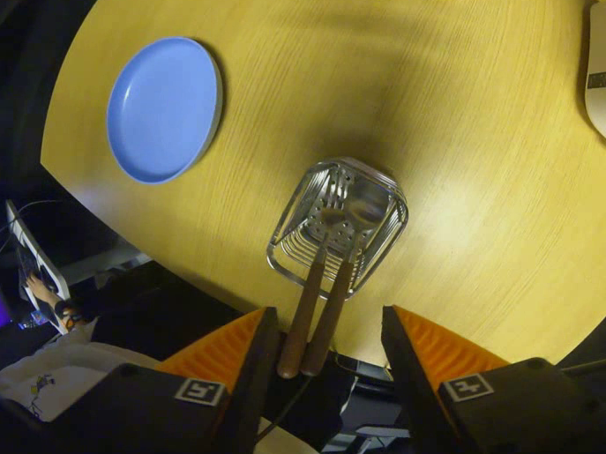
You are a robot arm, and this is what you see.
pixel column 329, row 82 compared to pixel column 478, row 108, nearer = pixel column 478, row 108
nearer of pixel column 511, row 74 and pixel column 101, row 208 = pixel column 511, row 74
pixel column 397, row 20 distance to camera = 8.2 inches
